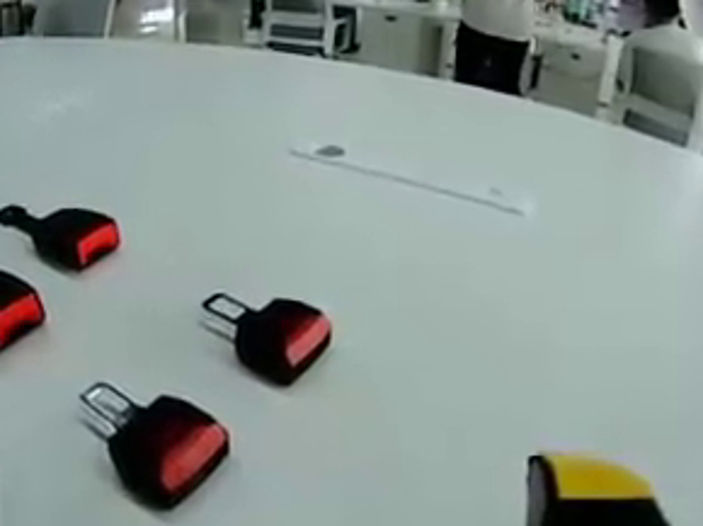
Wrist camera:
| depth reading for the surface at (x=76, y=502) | 20.9 centimetres. |
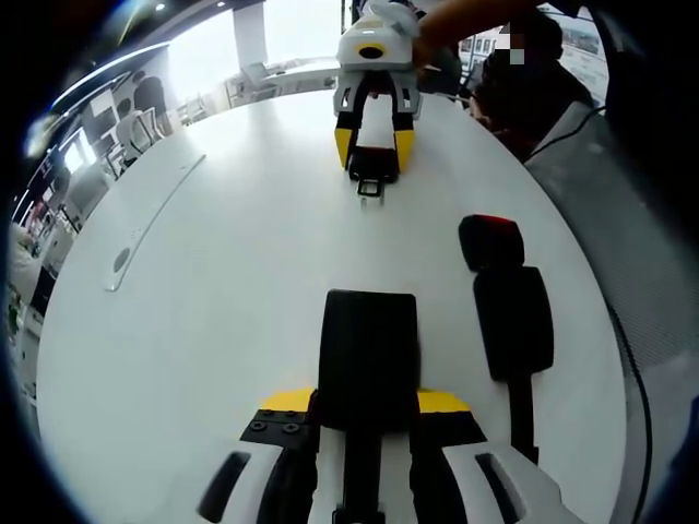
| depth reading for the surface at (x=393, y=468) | 9.9 centimetres. |
